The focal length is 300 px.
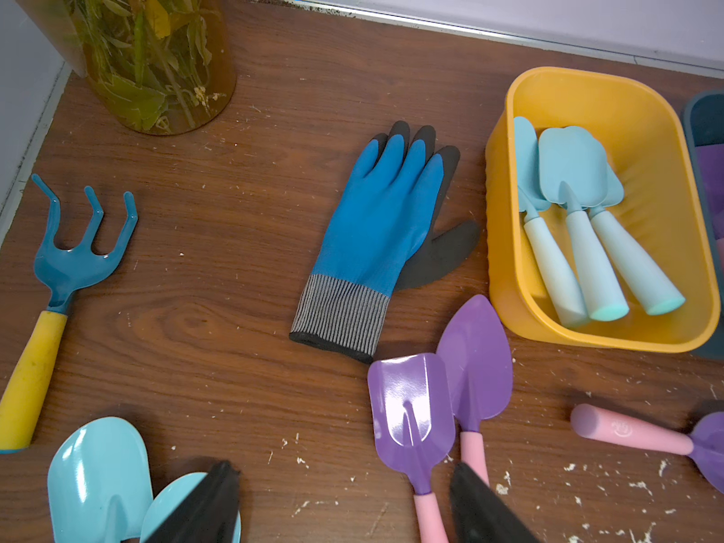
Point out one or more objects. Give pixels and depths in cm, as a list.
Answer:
- blue rake (68, 263): 26.0 cm
- blue glove (378, 225): 30.0 cm

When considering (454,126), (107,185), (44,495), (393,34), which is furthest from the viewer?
(393,34)

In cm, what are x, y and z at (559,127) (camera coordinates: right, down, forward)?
(21.3, -14.5, 36.2)

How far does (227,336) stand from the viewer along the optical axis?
26.6cm

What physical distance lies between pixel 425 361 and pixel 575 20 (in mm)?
476

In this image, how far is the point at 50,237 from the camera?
0.265 metres

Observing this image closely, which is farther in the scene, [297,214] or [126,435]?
[297,214]

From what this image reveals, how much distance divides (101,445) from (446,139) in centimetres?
43.0

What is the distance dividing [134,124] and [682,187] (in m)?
0.529

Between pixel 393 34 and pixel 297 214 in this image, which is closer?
pixel 297 214

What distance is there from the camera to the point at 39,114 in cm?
31.0

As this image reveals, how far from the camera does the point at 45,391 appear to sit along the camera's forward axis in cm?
22.3

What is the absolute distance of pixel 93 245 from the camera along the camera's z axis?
0.902 ft

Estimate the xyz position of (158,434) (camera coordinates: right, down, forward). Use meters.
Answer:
(-0.171, 0.128, 0.233)

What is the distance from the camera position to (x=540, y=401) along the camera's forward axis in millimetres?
287

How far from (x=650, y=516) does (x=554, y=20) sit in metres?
0.534

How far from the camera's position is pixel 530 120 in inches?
14.02

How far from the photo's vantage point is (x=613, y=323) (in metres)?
0.302
